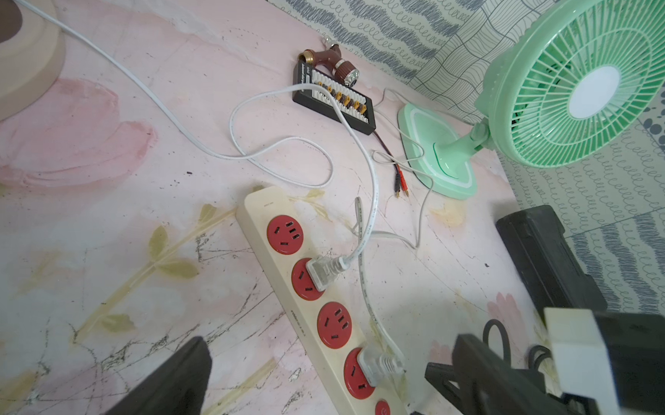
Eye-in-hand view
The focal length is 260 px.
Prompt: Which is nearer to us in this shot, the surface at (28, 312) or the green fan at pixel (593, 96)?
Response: The surface at (28, 312)

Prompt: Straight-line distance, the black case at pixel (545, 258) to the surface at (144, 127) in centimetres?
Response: About 65.8 cm

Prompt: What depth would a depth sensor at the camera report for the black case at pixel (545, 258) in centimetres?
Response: About 49.2 cm

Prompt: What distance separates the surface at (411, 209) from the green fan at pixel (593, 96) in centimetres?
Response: About 26.5 cm

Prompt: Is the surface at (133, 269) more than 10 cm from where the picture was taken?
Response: Yes

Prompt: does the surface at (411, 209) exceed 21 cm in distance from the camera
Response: Yes

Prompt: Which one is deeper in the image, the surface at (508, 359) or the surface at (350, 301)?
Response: The surface at (508, 359)

